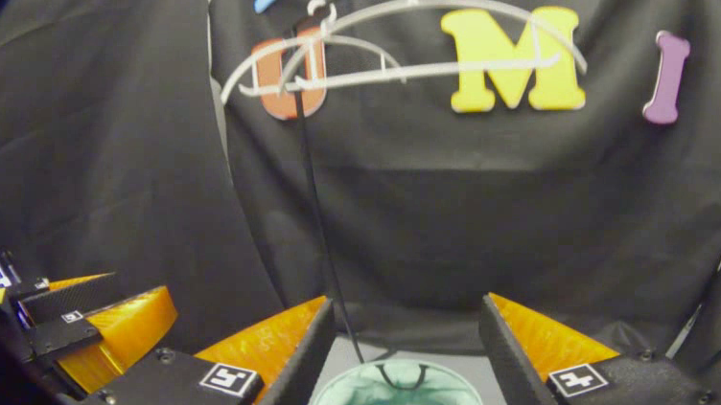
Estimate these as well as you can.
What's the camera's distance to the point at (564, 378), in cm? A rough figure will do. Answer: From the viewpoint of this photo, the point at (564, 378) is 6 cm away.
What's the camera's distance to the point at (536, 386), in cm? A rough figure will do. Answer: From the viewpoint of this photo, the point at (536, 386) is 6 cm away.
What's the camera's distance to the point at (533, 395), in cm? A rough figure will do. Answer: From the viewpoint of this photo, the point at (533, 395) is 5 cm away.
